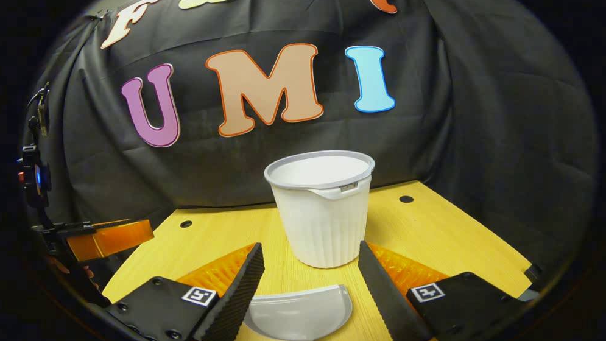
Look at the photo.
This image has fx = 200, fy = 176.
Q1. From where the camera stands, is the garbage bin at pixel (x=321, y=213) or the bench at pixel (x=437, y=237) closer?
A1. The garbage bin

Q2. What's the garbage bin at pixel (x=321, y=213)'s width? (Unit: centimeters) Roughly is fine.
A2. ~17 cm

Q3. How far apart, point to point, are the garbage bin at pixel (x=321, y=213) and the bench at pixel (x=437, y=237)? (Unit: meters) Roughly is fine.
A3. ~0.36 m

